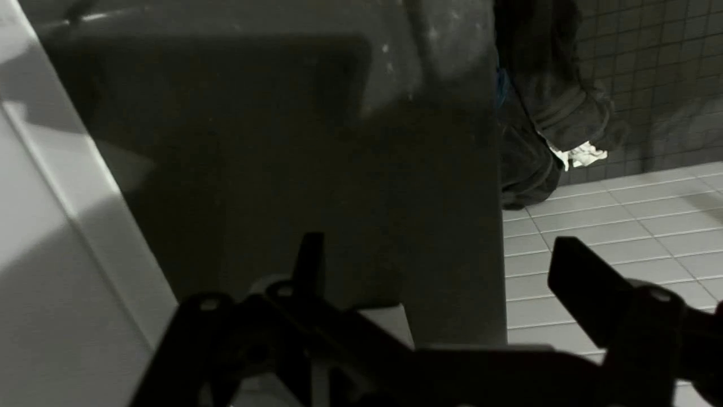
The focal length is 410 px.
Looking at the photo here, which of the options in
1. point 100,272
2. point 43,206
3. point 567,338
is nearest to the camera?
point 43,206

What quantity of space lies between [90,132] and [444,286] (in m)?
0.208

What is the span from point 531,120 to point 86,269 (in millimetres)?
1065

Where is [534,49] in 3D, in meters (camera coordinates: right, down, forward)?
(0.422, -0.378, 1.016)

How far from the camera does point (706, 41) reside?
40.59 inches

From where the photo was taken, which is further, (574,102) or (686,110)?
(686,110)

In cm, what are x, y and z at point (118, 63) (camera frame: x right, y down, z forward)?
(-11.6, -6.7, 19.8)

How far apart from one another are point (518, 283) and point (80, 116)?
2.965 ft

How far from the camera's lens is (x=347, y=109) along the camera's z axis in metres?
0.197

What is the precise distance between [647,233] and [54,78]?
3.718 ft

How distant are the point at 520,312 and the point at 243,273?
29.58 inches

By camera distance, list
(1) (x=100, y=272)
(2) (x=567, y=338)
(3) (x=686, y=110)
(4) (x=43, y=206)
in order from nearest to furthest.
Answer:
(4) (x=43, y=206)
(1) (x=100, y=272)
(2) (x=567, y=338)
(3) (x=686, y=110)

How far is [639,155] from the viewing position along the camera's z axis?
3.840ft

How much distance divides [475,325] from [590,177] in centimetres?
114.2

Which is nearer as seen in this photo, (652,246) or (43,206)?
(43,206)

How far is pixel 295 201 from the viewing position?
0.732 feet

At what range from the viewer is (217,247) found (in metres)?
0.242

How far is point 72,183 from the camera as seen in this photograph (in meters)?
0.204

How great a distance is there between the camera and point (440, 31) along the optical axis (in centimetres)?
17.9

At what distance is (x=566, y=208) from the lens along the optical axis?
1.138 m

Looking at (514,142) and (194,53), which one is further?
(514,142)

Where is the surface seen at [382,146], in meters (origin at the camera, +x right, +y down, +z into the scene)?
(0.010, -0.028, 0.204)

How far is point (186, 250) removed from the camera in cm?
24.6
